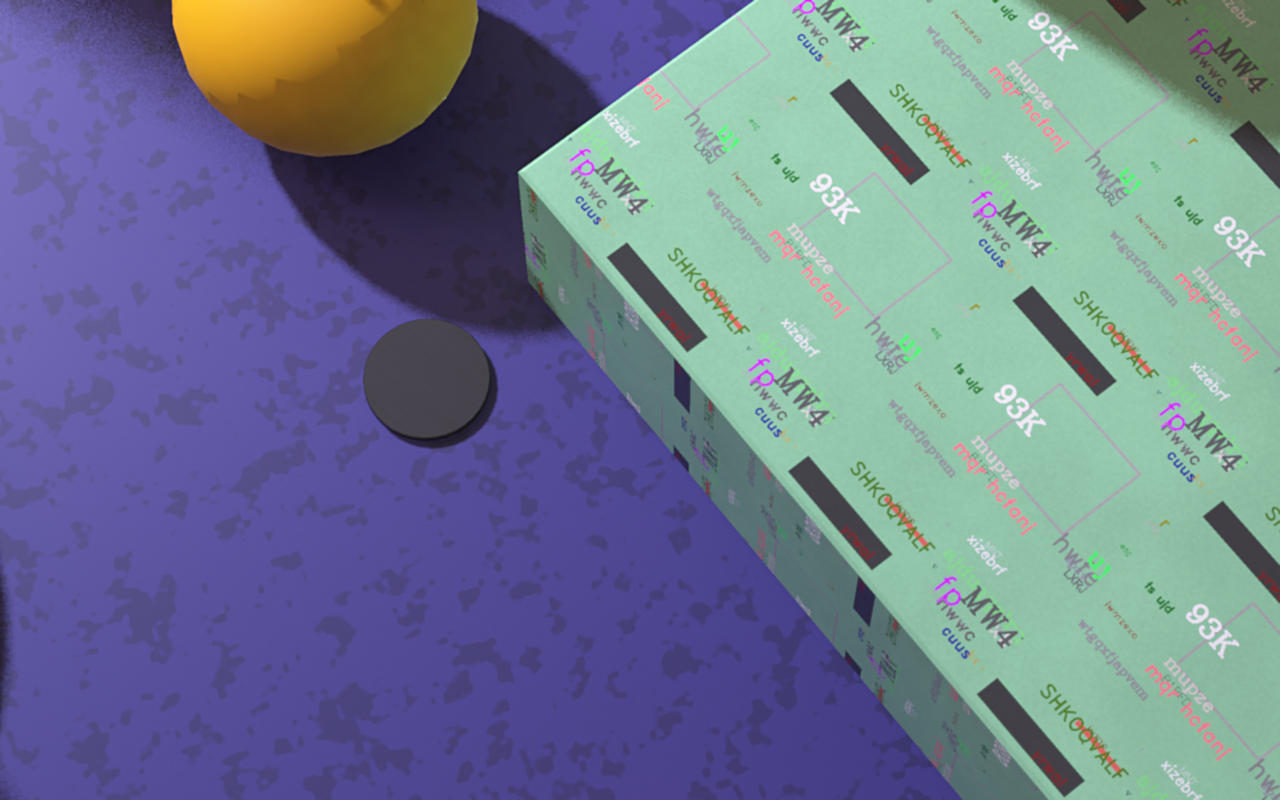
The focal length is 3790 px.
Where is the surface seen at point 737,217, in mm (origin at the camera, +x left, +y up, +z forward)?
(-18, 34, 699)

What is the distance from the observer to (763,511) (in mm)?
709

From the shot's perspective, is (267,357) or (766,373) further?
(267,357)

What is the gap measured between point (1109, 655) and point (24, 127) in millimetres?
251

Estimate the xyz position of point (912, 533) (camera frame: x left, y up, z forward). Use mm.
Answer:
(-49, -24, 679)

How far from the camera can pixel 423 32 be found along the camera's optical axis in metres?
0.727

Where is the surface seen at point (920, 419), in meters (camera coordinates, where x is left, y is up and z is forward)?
(-0.051, -0.004, 0.686)

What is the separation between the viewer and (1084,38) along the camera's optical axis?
71.1 cm

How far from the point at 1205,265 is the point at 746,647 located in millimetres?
116

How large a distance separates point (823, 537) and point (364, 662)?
4.06 inches

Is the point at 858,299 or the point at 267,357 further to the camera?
the point at 267,357

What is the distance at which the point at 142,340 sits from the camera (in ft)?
2.473

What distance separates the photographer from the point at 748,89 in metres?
0.707

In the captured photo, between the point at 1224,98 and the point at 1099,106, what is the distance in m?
0.023

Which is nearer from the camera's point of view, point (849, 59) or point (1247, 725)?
point (1247, 725)

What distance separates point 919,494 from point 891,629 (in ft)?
0.082

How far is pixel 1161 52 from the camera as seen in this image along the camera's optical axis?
710 mm

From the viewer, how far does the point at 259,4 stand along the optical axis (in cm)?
72.0

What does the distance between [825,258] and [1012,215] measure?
36 mm

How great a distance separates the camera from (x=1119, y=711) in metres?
0.668

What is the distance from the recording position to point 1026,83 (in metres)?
0.708
